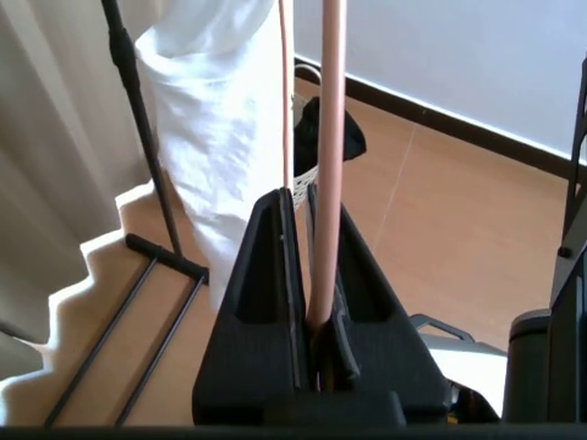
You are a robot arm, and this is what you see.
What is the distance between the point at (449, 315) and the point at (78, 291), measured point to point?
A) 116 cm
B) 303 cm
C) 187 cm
A
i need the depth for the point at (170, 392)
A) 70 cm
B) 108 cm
B
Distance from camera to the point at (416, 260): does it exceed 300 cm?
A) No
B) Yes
A
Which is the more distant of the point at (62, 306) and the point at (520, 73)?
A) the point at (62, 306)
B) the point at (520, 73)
B
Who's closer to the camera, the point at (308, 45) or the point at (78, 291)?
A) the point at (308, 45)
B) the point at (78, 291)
B
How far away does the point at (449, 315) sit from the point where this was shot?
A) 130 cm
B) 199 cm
A
